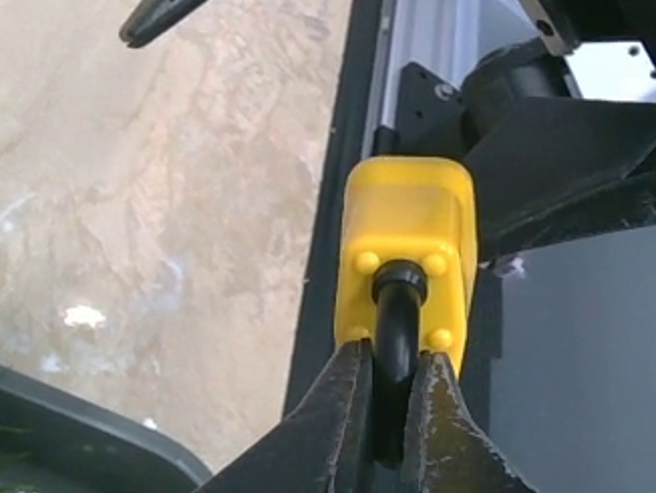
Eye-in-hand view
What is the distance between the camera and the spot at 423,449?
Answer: approx. 9.2 centimeters
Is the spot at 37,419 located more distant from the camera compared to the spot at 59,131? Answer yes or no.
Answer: no
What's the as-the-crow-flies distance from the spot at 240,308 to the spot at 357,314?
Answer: approx. 29.8 centimeters
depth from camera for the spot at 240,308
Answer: approx. 44.6 centimeters
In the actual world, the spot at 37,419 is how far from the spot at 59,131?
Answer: approx. 16.7 centimeters
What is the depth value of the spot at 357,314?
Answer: approx. 15.3 centimeters
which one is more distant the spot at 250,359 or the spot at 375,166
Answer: the spot at 250,359
